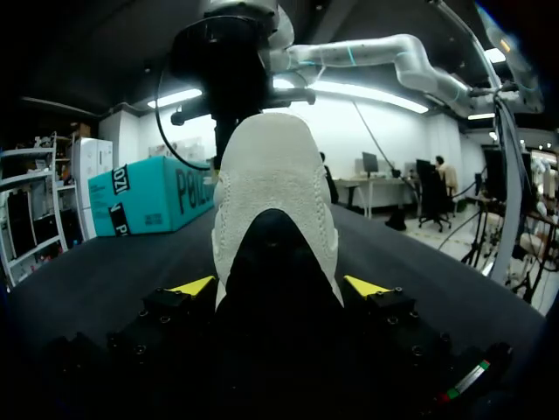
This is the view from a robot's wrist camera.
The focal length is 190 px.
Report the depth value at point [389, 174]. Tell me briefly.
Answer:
Approximately 3.2 meters.
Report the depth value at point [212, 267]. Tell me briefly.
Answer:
Approximately 0.2 meters.
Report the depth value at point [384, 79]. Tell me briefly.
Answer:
Approximately 2.4 meters.
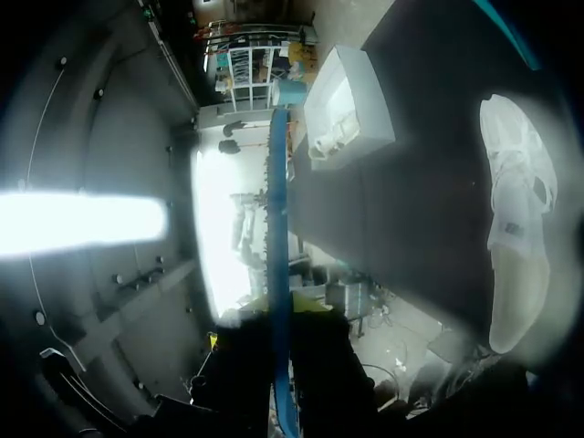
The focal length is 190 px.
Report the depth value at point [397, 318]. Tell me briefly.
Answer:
Approximately 1.4 meters.
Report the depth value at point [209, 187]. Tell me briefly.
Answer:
Approximately 4.6 meters.
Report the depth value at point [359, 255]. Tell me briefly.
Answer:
Approximately 0.6 meters.
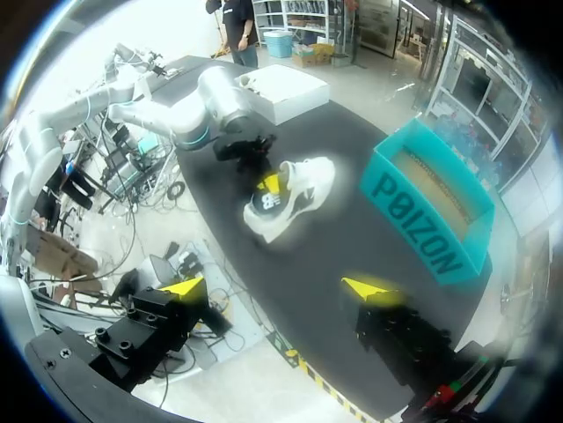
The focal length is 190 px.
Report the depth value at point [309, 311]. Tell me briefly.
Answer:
Approximately 0.4 meters.
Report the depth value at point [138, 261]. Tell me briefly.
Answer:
Approximately 1.3 meters.
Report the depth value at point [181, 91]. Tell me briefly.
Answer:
Approximately 1.0 meters.
